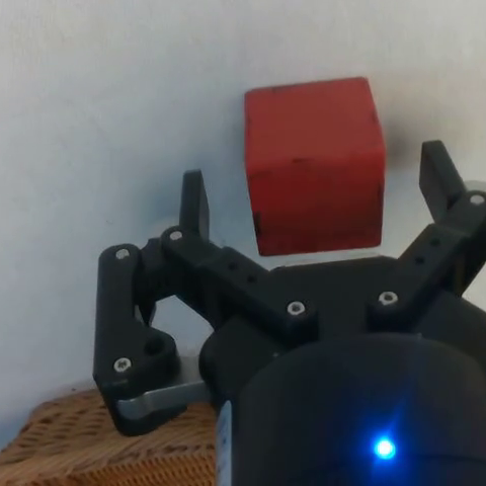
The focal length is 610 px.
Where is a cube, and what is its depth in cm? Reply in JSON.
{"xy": [315, 177], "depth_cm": 20.8}
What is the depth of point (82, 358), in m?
0.382
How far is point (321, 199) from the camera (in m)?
0.216
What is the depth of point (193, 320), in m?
0.356
